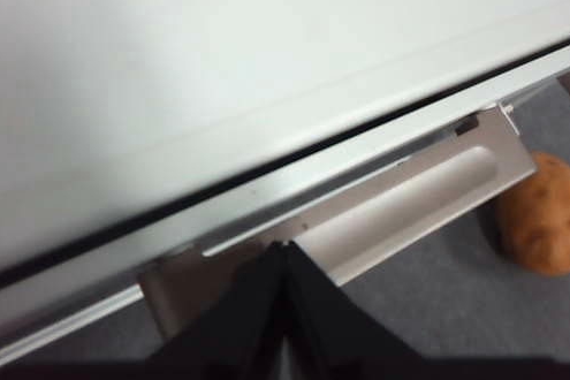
sideways alignment to the potato ... 6.9 inches to the right
gripper advance to level with the potato ... 8.4 inches
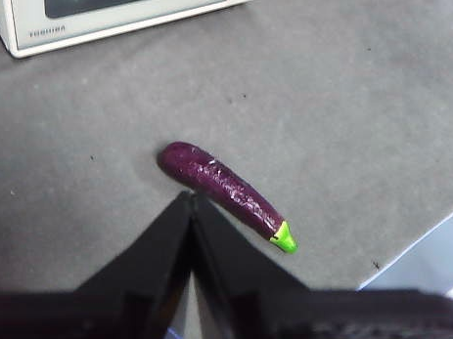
sideways alignment to the eggplant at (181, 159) ... 0.4 inches to the left
gripper advance to level with the eggplant ... 12.4 inches
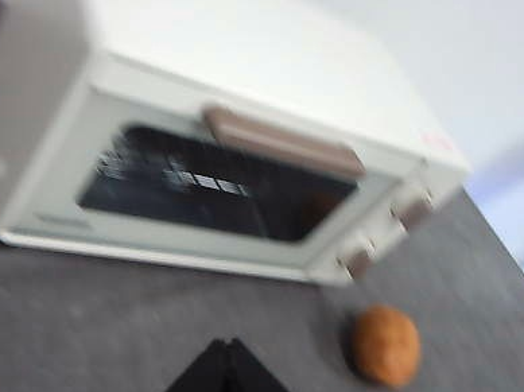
sideways alignment to the handle at (235, 131) ... 0.2 inches to the right
gripper advance to level with the handle at (235, 131) ... 10.5 inches
